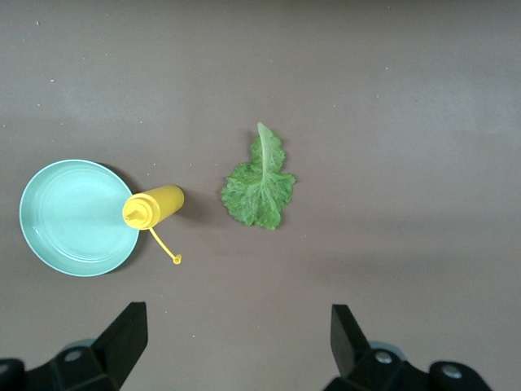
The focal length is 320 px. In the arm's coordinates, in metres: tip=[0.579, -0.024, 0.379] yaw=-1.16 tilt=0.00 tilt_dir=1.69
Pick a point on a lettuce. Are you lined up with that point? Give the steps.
Lettuce: pixel (260, 183)
Spot straight below the gripper: (254, 207)
Error right in the image ≈ 0.011 m
Error up in the image ≈ 0.040 m
Image right, in the arm's axes = (cos(yaw), sin(yaw)) = (cos(-1.16), sin(-1.16)) = (0.399, -0.917)
Image up, in the arm's axes = (-sin(yaw), cos(yaw)) = (0.917, 0.399)
Move = error right × image right + error up × image up = 0.011 × (0.399, -0.917) + 0.040 × (0.917, 0.399) = (0.041, 0.006) m
Goal = tip + move = (0.579, -0.024) + (0.041, 0.006) = (0.620, -0.018) m
Distance to move = √(0.041² + 0.006²) = 0.041 m
Lined up (within 0.02 m)? 0.041 ≥ 0.02, so no
